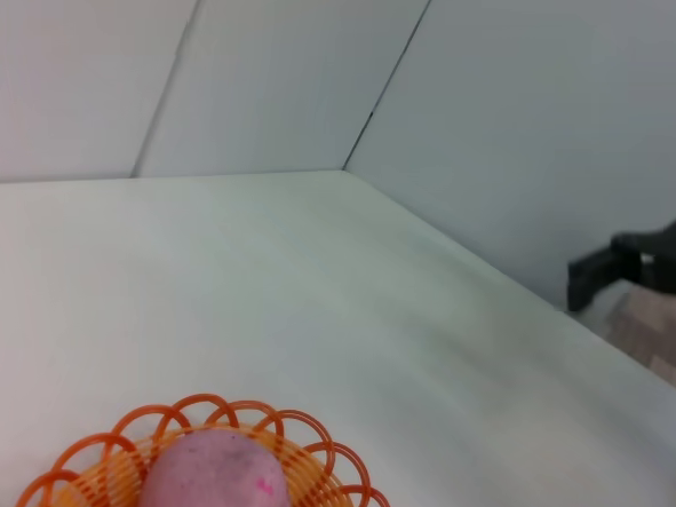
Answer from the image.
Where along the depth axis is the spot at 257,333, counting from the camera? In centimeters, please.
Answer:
The spot at 257,333 has a depth from the camera of 46.9 centimeters.
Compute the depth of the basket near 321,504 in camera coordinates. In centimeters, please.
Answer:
The camera is separated from the basket near 321,504 by 31.5 centimeters.
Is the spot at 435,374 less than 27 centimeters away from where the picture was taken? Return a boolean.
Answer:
false
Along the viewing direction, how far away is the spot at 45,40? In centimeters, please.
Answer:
From the viewpoint of this photo, the spot at 45,40 is 45.2 centimeters away.
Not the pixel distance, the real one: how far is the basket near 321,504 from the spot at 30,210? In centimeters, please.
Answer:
The vector from the basket near 321,504 to the spot at 30,210 has a length of 29.1 centimeters.
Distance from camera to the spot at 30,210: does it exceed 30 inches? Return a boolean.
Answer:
false
